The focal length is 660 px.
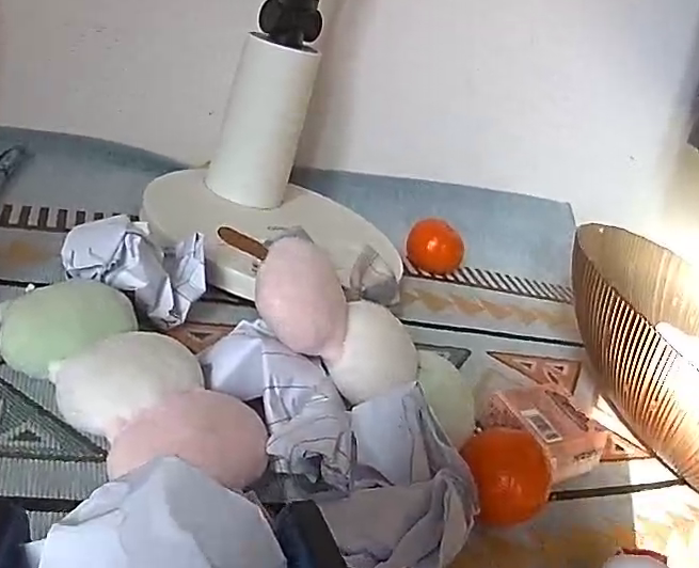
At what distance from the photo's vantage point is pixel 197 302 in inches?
12.21

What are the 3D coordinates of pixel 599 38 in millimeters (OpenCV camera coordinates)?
(236, -215, 533)

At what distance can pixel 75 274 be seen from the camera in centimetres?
25.7

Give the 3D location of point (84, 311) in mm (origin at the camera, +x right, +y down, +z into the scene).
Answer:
(-95, 9, 222)

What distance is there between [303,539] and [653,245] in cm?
46.4

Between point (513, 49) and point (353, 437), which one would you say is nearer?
point (353, 437)

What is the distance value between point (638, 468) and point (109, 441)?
0.28 meters

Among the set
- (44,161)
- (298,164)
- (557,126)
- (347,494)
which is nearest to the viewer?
(347,494)

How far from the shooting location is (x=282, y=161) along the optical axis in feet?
1.29

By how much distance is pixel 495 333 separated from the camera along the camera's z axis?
0.41m

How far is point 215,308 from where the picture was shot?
0.31 meters

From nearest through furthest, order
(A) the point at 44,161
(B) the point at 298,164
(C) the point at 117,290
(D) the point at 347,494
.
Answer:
(D) the point at 347,494
(C) the point at 117,290
(A) the point at 44,161
(B) the point at 298,164

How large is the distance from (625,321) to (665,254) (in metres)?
0.22

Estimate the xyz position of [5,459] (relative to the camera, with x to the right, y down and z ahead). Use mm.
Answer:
(-107, 56, 182)

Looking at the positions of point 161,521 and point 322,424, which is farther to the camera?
point 322,424

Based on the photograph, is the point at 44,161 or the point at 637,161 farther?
the point at 637,161

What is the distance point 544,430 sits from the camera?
0.933 feet

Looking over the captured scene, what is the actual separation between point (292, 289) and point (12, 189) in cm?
22.0

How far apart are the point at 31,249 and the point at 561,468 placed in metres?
0.28

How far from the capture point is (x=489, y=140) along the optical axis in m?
0.54

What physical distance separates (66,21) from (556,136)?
16.32 inches

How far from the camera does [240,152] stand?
38.3 centimetres

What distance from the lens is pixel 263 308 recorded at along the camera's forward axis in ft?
0.75
